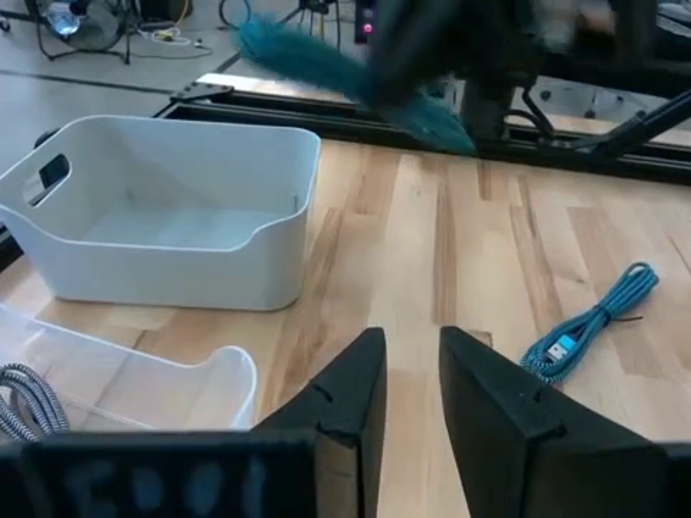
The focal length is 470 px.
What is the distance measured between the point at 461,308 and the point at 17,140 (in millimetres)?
2601

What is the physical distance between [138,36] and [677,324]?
13.240 ft

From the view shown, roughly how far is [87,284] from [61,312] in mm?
29

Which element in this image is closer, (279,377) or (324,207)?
(279,377)

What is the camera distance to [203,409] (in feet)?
0.865

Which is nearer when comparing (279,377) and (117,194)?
(279,377)

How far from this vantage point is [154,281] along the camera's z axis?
0.308 m

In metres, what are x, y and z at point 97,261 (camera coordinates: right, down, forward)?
(-0.154, 0.001, 0.298)

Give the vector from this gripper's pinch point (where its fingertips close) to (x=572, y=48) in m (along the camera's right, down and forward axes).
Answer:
(0.093, -0.121, 0.108)

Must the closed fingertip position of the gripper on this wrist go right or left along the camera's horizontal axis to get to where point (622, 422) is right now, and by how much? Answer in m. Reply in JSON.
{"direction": "right", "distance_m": 0.147}

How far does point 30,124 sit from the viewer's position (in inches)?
95.00

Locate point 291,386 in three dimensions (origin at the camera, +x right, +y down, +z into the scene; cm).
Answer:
(-3.2, 7.6, 28.0)

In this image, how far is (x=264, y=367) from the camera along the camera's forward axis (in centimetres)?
29.0

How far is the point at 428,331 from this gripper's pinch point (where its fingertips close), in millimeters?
214

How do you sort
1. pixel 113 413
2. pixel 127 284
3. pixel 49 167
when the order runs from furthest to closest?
1. pixel 49 167
2. pixel 127 284
3. pixel 113 413

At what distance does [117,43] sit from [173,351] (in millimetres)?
3671

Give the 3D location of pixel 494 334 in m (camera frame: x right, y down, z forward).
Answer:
(0.103, 0.052, 0.317)

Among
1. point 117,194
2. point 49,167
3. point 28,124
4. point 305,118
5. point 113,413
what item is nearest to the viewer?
point 113,413

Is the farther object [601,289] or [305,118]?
[305,118]

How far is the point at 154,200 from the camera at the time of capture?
1.355 ft

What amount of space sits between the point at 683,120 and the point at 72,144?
56.1 cm

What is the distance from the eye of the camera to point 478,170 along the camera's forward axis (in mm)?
501

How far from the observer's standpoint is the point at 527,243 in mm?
401

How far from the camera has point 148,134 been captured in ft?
1.247

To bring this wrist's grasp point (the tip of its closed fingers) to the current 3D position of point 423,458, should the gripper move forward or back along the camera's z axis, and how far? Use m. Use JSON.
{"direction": "forward", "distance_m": 0.135}

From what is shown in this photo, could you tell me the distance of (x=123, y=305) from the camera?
32.7cm

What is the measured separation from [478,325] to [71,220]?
0.309 metres
